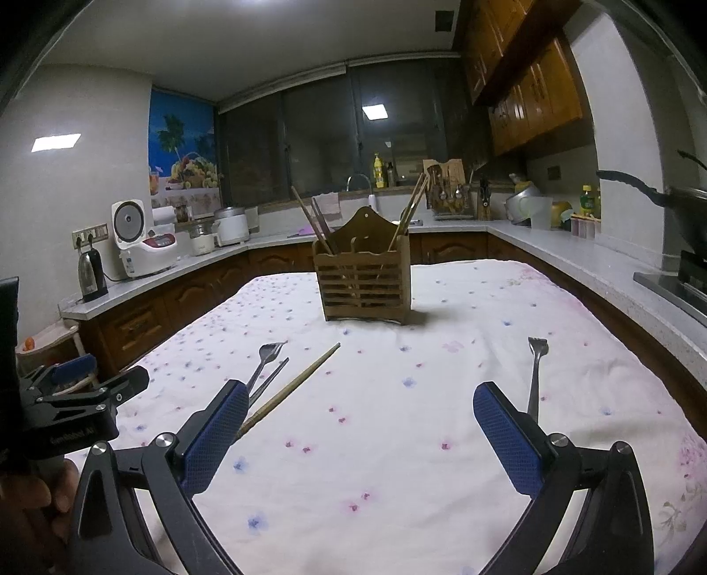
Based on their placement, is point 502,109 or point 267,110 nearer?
point 502,109

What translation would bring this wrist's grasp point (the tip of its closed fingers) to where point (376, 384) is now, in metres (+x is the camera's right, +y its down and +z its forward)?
(0.018, 0.052, 0.160)

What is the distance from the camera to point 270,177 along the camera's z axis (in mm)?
2135

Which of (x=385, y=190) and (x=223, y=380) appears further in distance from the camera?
(x=385, y=190)

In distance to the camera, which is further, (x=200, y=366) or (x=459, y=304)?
(x=459, y=304)

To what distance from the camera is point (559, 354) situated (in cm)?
27.3

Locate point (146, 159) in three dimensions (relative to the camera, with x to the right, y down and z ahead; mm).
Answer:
(-1421, -955, 1199)

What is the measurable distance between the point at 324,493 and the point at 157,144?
92.65 inches

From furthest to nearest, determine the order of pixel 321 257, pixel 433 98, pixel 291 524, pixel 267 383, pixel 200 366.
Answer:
pixel 433 98, pixel 321 257, pixel 200 366, pixel 267 383, pixel 291 524

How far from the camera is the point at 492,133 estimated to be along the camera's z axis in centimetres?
158.7

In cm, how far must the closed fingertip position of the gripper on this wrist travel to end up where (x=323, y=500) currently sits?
11.2

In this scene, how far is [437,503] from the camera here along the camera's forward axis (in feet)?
0.473

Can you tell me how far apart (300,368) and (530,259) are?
760mm

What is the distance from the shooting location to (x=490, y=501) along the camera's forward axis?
134 mm

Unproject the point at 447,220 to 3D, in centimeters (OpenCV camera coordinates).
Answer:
(57.5, -53.4, 164.5)

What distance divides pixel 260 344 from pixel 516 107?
65.58 inches

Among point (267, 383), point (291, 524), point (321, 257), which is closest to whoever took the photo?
point (291, 524)

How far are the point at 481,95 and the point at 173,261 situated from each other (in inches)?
84.24

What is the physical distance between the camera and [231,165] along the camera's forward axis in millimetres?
2150

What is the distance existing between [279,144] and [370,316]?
7.332ft

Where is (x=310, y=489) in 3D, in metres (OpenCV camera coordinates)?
(-0.036, 0.139, 0.167)

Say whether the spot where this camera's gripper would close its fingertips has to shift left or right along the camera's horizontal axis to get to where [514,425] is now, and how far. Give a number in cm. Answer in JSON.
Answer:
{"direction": "right", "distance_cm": 5.0}

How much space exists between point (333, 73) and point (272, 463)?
2521 mm

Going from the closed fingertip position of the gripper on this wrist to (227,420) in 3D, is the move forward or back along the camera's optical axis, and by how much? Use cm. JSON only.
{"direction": "back", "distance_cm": 4.4}

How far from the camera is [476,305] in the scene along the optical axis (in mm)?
451

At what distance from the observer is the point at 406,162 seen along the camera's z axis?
1.860 metres

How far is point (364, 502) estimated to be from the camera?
0.154 meters
